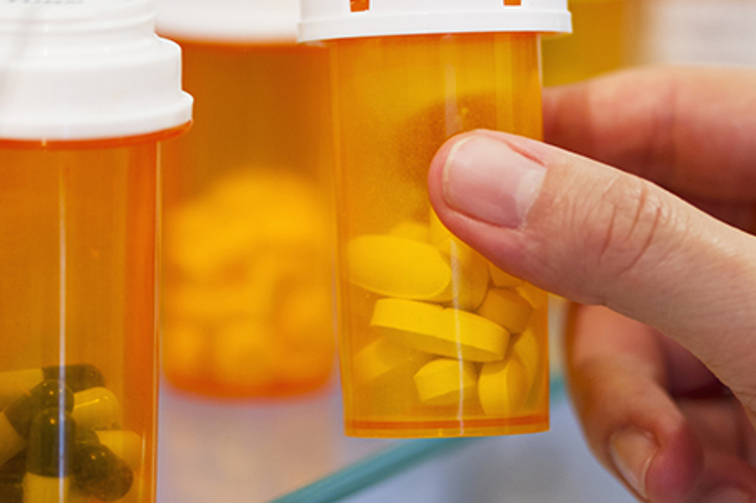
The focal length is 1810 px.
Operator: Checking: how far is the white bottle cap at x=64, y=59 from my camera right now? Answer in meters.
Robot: It's 0.239 m away.
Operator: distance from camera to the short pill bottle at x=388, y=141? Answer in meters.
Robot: Close to 0.265 m.
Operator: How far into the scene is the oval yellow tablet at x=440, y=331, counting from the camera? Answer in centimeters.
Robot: It's 25.9 cm away.
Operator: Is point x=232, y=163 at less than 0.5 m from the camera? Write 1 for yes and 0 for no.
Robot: 1
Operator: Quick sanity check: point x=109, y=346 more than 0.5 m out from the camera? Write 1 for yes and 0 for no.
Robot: 0
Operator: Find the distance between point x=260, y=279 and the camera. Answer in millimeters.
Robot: About 329 mm from the camera.
